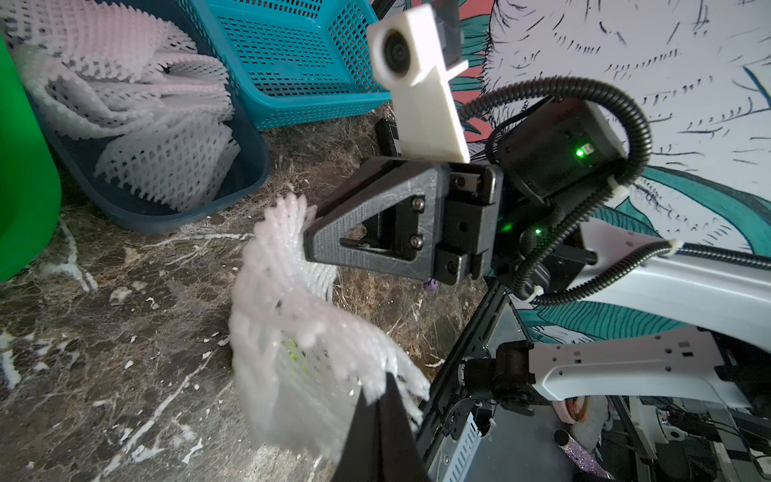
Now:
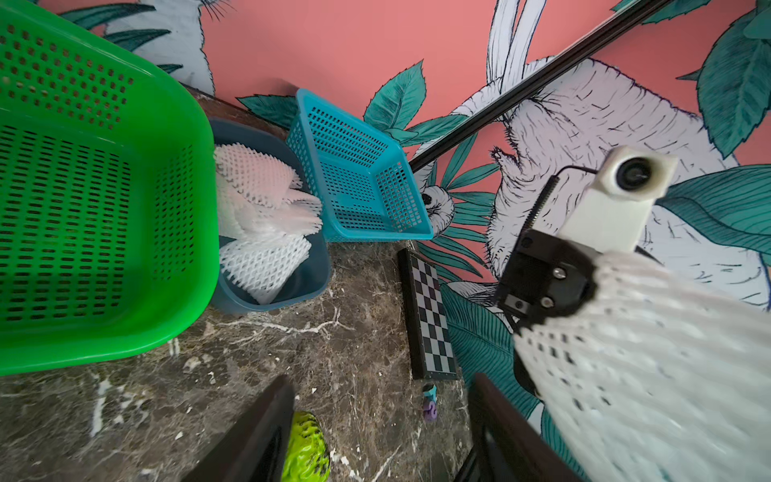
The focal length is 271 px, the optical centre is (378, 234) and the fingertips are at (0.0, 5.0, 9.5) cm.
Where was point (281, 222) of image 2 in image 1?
[159, 102]
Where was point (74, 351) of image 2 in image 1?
out of view
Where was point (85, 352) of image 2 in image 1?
out of view
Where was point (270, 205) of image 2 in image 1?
[125, 78]
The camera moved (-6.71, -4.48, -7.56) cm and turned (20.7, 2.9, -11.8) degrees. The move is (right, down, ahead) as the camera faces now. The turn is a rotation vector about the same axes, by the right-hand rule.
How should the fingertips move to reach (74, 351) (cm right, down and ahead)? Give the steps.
Same point in image 1: out of view, so can't triangulate
Estimated depth ≈ 16.5 cm
Right of the camera ≈ -18.6 cm
Down from the camera ≈ 6.7 cm
From the fingertips = (right, down, depth) − fingertips = (-18.6, 6.7, 16.5) − (0.0, 5.0, 9.5) = (-18.6, 1.7, 7.0) cm
Between the fingers? no
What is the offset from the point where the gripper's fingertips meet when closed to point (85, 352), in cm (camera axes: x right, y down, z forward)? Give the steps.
Same point in image 1: out of view, so can't triangulate
Estimated depth ≈ 16.8 cm
Right of the camera ≈ -18.3 cm
Down from the camera ≈ 6.9 cm
From the fingertips = (right, down, depth) − fingertips = (-18.3, 6.9, 16.8) − (0.0, 5.0, 9.5) = (-18.3, 1.9, 7.3) cm
Between the fingers? no
